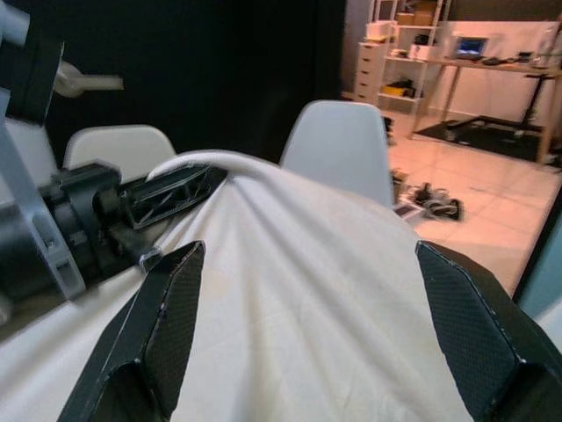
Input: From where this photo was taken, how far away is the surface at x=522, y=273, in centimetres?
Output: Roughly 87.7 centimeters
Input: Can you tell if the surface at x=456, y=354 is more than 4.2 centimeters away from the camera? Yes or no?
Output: Yes
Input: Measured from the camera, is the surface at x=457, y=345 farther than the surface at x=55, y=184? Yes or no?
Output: No
